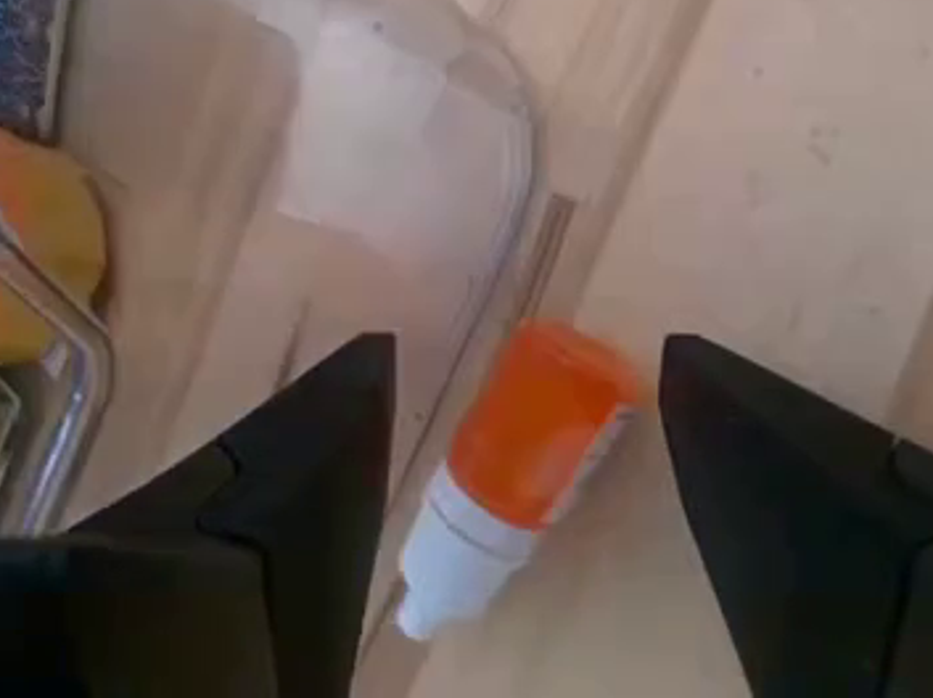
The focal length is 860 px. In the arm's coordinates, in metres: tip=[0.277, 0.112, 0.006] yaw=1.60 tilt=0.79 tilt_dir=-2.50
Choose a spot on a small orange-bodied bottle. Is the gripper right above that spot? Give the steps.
Small orange-bodied bottle: pixel (511, 461)
Where the gripper would land: (554, 382)
Gap right in the image ≈ -0.006 m
Gap up in the image ≈ -0.011 m
Image right, in the arm's axes = (cos(yaw), sin(yaw)) = (cos(1.60), sin(1.60)) = (-0.029, 1.000)
Image up, in the arm's axes = (-sin(yaw), cos(yaw)) = (-1.000, -0.029)
Move = gap right × image right + gap up × image up = -0.006 × (-0.029, 1.000) + (-0.011) × (-1.000, -0.029) = (0.011, -0.006) m
New position = tip + move = (0.277, 0.112) + (0.011, -0.006) = (0.288, 0.106) m
Distance to move = √(0.011² + (-0.006)²) = 0.013 m
Lined up (within 0.02 m)? 0.013 < 0.02, so yes
